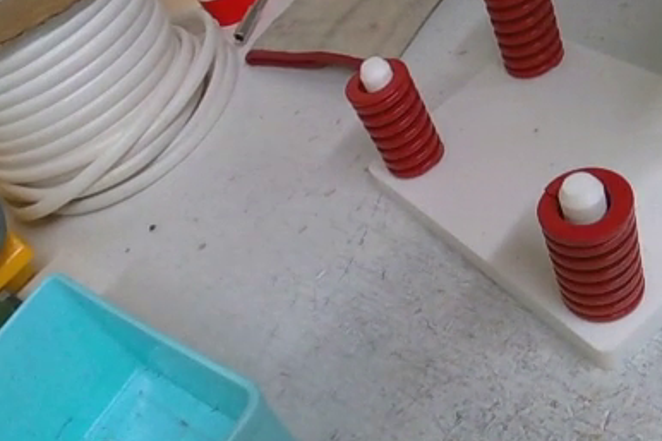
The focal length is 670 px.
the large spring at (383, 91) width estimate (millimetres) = 28
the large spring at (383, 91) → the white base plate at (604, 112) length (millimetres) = 101
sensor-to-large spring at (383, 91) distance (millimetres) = 289
